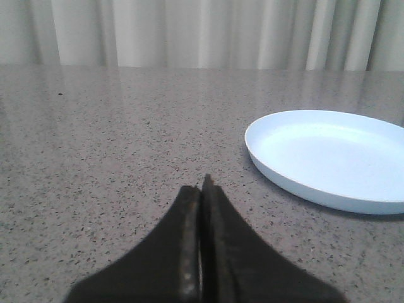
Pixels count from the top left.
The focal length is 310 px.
The spot at pixel (260,122) or the spot at pixel (131,28): which one is farther away from the camera? Answer in a sentence.
Answer: Checking the spot at pixel (260,122) against the spot at pixel (131,28), the farther from the camera turns out to be the spot at pixel (131,28).
Between the plate at (329,158) and the spot at pixel (129,118), which is at greater depth? Answer in a sentence.
Answer: Between the plate at (329,158) and the spot at pixel (129,118), the greater distance from the camera belongs to the spot at pixel (129,118).
Tell me: the spot at pixel (326,247) or the spot at pixel (286,212), which is nearer the camera? Answer in a sentence.
Answer: Of the spot at pixel (326,247) and the spot at pixel (286,212), the camera is closer to the spot at pixel (326,247).
Check whether the spot at pixel (322,107) lies at a greater depth than the spot at pixel (374,248). (yes/no)
Answer: yes
How far is the plate at (329,158) located from the spot at pixel (374,248)? Answer in a sentence.
Answer: Measured point to point, the plate at (329,158) and the spot at pixel (374,248) are 12.2 cm apart.
Now find how far the spot at pixel (129,118) is from the spot at pixel (322,107). Answer in a sentence.
Answer: From the spot at pixel (322,107) to the spot at pixel (129,118) it is 28.0 cm.
Work out how far the spot at pixel (131,28) is from the spot at pixel (260,122). Answer in a sentence.
Answer: Taking depth into account, the spot at pixel (131,28) and the spot at pixel (260,122) are 42.3 cm apart.
